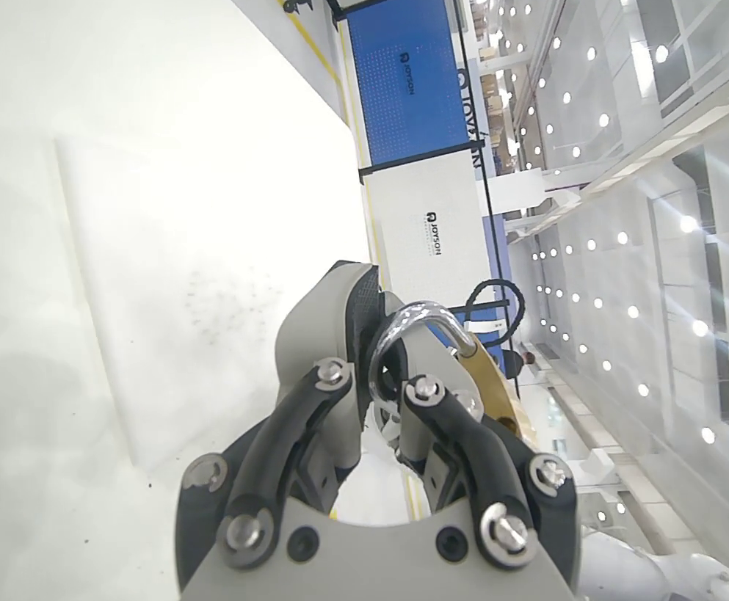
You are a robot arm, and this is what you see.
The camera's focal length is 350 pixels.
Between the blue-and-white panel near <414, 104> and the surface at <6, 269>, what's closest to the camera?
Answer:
surface at <6, 269>
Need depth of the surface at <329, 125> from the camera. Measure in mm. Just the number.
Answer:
638
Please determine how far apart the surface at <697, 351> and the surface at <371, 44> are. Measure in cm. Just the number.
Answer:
538.7
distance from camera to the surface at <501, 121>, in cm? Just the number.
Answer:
574.2
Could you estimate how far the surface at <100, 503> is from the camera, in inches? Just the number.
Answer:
7.7
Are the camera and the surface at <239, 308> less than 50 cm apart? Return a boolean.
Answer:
True
